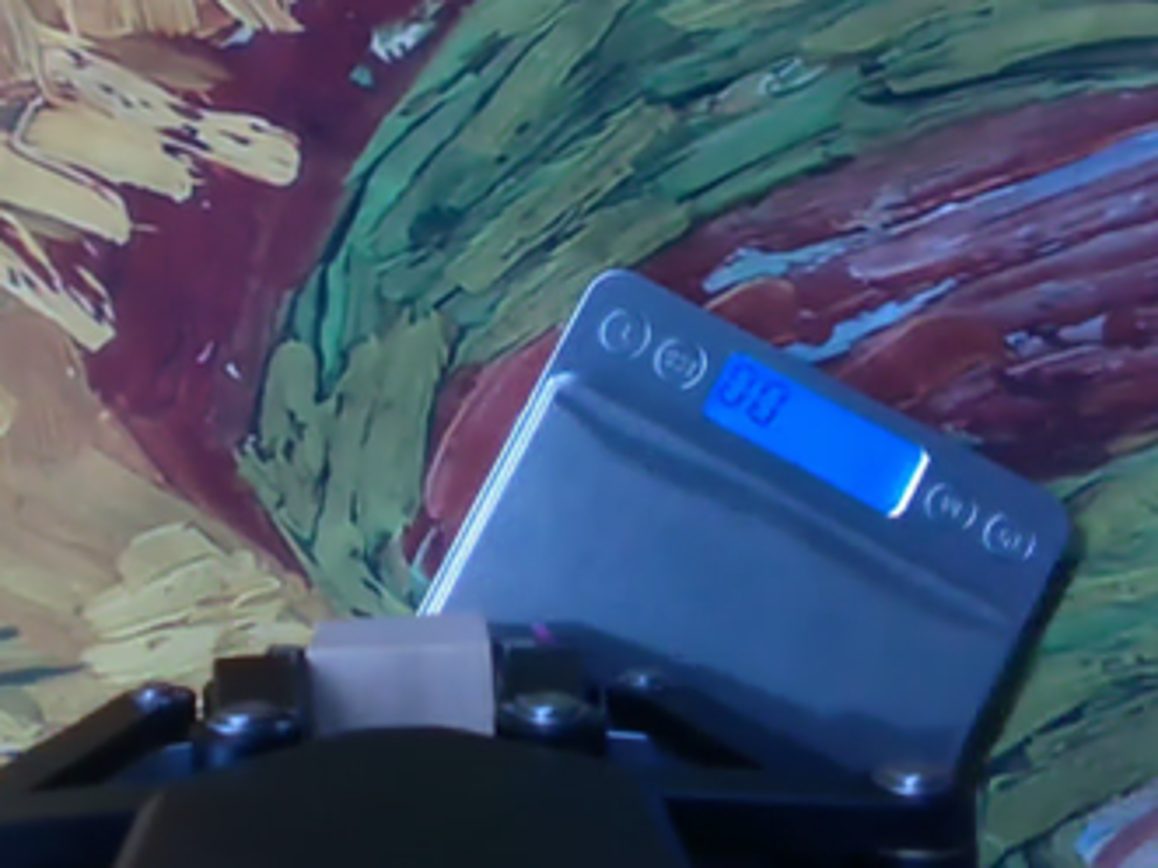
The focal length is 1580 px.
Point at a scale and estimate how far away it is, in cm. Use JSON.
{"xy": [753, 537], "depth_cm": 31.0}
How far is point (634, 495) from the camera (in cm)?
31.1
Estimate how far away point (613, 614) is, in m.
0.309
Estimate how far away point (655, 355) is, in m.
0.315
